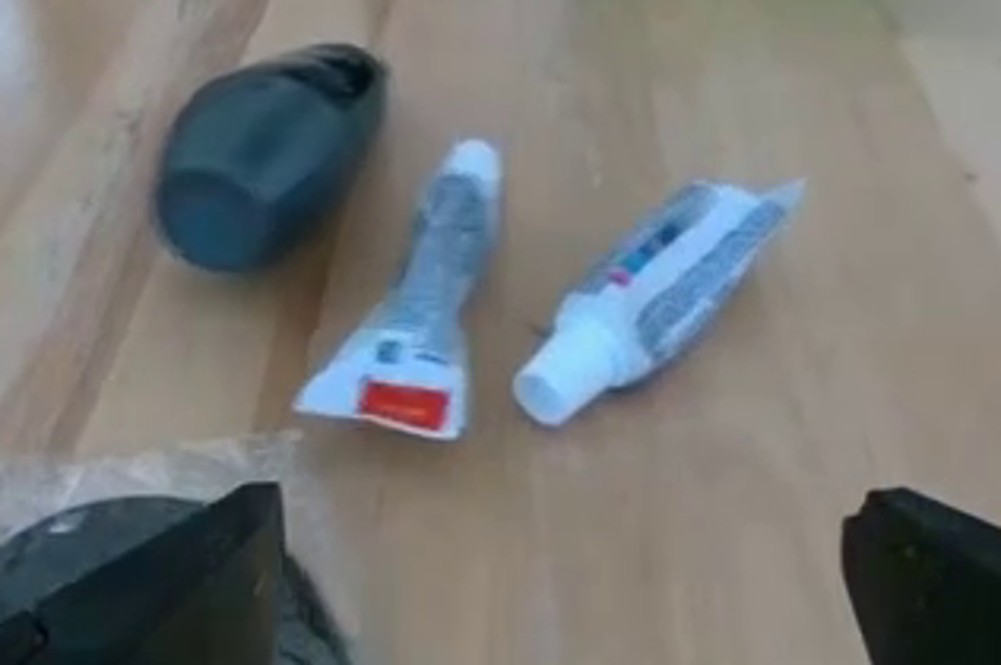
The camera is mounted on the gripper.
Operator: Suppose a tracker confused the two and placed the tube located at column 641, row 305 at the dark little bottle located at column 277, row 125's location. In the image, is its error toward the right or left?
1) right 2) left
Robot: 2
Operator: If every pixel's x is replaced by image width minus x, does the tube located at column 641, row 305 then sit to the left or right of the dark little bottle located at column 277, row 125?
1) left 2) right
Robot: 1
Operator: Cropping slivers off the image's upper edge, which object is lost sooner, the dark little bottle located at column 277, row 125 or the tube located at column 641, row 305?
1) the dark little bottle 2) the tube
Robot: 1
